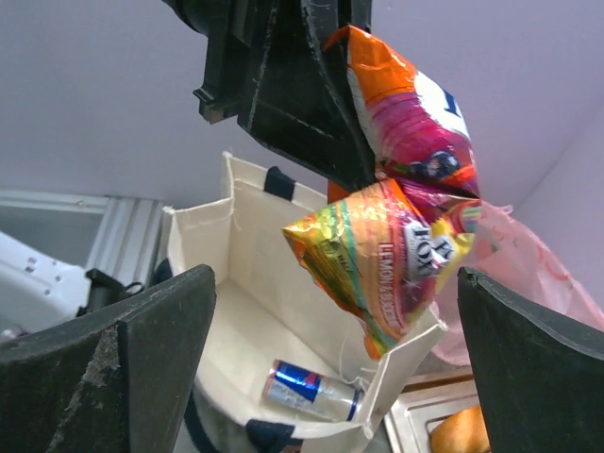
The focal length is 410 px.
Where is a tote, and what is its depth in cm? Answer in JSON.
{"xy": [279, 321], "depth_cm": 64.7}
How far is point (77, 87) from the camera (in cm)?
55.7
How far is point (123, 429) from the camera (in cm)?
9.0
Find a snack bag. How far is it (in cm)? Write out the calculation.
Location: (408, 110)
Endpoints: (367, 33), (445, 188)
Span in the image = √((445 − 367)² + (188 − 33)²) = 174 px
Physical span ≈ 7.0 cm
Depth = focal length × physical span ÷ span in the image = 410 × 7.0 ÷ 174 = 16.5 cm
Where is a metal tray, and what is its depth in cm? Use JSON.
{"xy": [438, 394], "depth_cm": 63.8}
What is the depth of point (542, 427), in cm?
8.4
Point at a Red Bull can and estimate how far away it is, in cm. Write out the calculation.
Location: (299, 389)
Endpoints: (306, 412), (319, 374)
Span in the image = √((319 − 306)² + (412 − 374)²) = 40 px
Physical span ≈ 5.1 cm
Depth = focal length × physical span ÷ span in the image = 410 × 5.1 ÷ 40 = 52.3 cm
